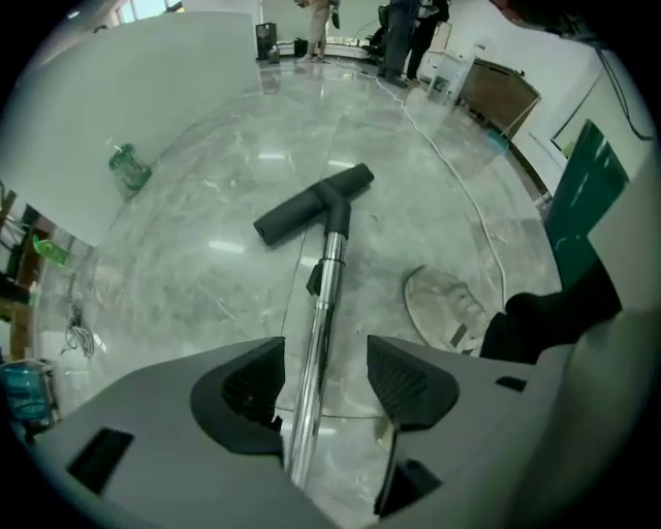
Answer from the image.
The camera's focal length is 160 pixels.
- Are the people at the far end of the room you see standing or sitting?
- Standing
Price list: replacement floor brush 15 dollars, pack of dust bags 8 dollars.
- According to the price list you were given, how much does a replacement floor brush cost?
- A replacement floor brush costs 15 dollars.
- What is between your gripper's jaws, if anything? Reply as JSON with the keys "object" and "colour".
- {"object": "metal tube with a black head", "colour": "silver"}
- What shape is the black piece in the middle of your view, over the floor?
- Roughly a T shape
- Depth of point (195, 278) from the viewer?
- 23.4 centimetres.
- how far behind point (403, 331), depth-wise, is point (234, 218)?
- 5.8 centimetres.
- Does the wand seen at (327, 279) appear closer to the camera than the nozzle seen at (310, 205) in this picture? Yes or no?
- Yes.
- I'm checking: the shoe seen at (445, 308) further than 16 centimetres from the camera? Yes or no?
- Yes.
